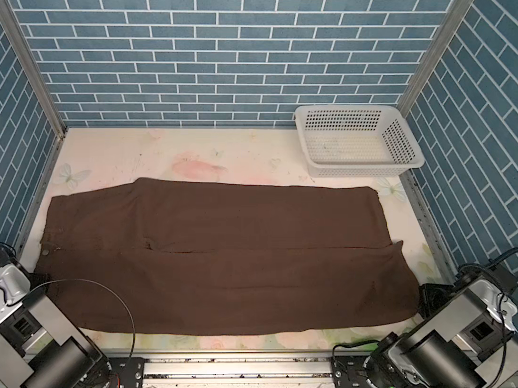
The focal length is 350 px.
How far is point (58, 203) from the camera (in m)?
1.02
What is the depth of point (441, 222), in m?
1.03
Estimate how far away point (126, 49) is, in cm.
102.8
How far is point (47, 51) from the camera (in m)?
1.03
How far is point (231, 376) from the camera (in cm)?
76.7
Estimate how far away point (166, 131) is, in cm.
122.5
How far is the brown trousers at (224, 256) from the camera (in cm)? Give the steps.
True size ≈ 95.4 cm
Endpoints: (44, 256), (403, 256)
Size in pixels = 403 - 44 = 359 px
Depth = focal length * true size / size in pixels = 350 * 95.4 / 359 = 93.0 cm
